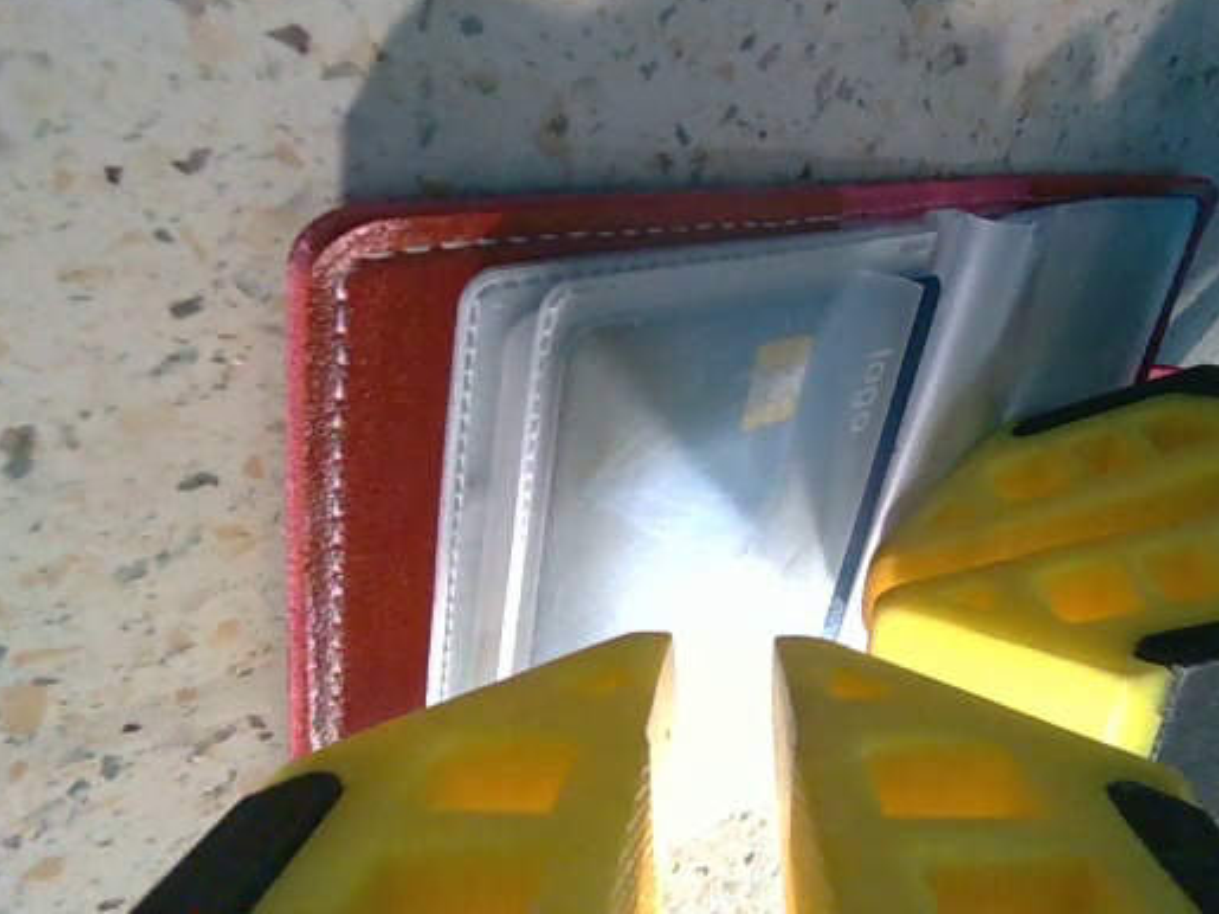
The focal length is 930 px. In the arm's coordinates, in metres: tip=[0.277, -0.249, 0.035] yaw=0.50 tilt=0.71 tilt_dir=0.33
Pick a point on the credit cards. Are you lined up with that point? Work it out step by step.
Credit cards: at (850, 429)
Spot straight below the gripper: (632, 590)
Error right in the image: about 0.033 m
Error up in the image: about 0.007 m
Image right, in the arm's axes = (cos(yaw), sin(yaw)) = (cos(0.50), sin(0.50)) = (0.878, 0.479)
Image up, in the arm's axes = (-sin(yaw), cos(yaw)) = (-0.479, 0.878)
Move = error right * image right + error up * image up = 0.033 * (0.878, 0.479) + 0.007 * (-0.479, 0.878) = (0.026, 0.022) m
Target = tip + move = (0.277, -0.249) + (0.026, 0.022) = (0.303, -0.227) m
Length of the move = sqrt(0.026^2 + 0.022^2) = 0.034 m
Lined up (within 0.02 m)? 0.034 >= 0.02, so no
